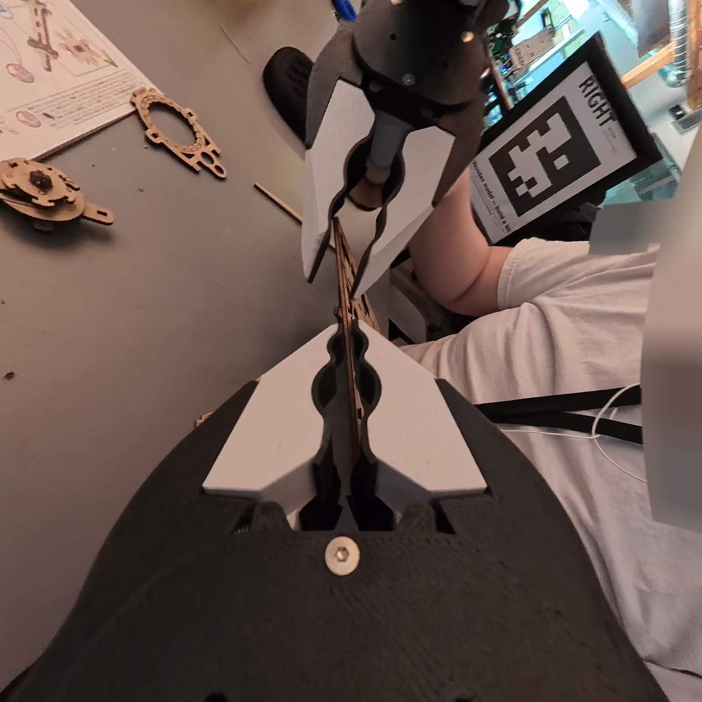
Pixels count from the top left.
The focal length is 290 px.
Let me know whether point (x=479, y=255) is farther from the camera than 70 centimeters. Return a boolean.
false

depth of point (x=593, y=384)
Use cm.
27.0

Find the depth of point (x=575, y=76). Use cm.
54.2

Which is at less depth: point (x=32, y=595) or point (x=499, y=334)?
point (x=32, y=595)

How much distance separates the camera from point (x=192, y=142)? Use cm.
22.4

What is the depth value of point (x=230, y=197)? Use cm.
23.6

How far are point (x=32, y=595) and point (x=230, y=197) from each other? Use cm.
25.0

